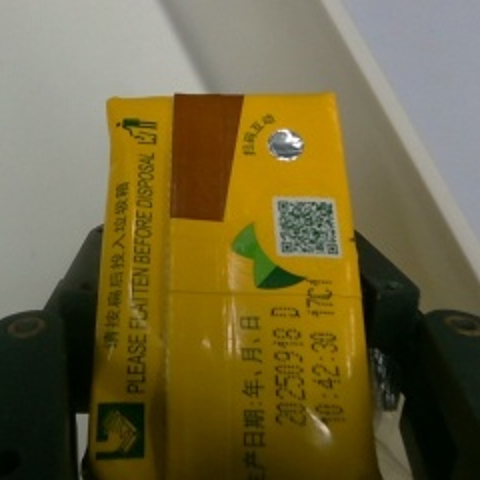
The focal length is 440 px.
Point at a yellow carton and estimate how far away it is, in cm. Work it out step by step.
Location: (233, 385)
Edges: (100, 289), (358, 285)
Apparent size = √((358 − 100)² + (289 − 285)²) = 258 px
True size ≈ 4.4 cm
Distance from the camera = focal length × true size ÷ apparent size = 440 × 4.4 ÷ 258 = 7.5 cm
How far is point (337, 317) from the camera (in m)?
0.071
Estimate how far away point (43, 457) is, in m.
0.048
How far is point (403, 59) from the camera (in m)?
0.198
